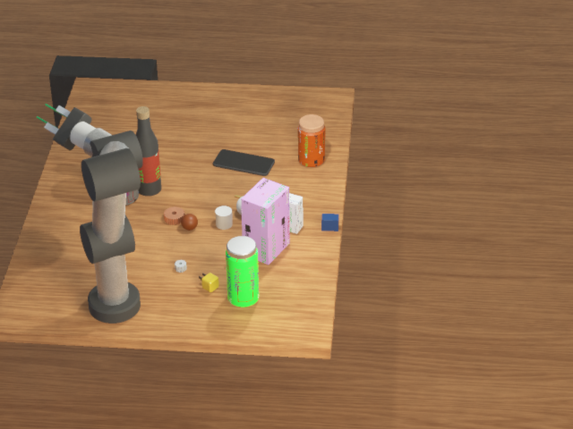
[INFO] measured depth of the plug at (209, 281): 3.35 m
[INFO] camera-to-box at (267, 218) distance: 3.36 m
[INFO] line length the bottle at (149, 155) to the jar at (311, 140): 0.40 m
[INFO] distant one of the spot at pixel (275, 201), the spot at pixel (526, 285): the spot at pixel (526, 285)
